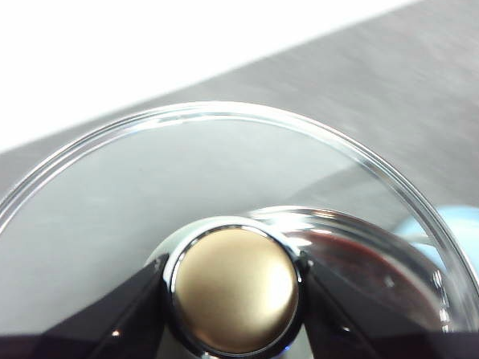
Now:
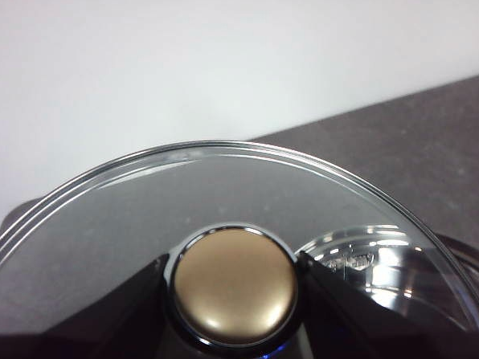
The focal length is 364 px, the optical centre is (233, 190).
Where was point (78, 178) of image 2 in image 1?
moved
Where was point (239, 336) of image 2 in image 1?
moved
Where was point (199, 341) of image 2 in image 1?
moved
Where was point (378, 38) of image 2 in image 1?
out of view
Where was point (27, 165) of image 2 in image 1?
out of view
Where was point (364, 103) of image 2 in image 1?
[261, 62]
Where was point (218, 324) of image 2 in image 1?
moved
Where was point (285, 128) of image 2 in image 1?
[178, 96]
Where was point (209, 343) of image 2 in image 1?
moved
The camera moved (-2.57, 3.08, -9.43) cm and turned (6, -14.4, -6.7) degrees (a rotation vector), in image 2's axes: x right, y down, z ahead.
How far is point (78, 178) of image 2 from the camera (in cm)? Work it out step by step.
Same point in image 1: it moved, so can't triangulate
Depth by eye: about 18.9 cm
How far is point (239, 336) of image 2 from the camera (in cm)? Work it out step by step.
Same point in image 1: it moved, so can't triangulate
Depth by eye: about 9.3 cm
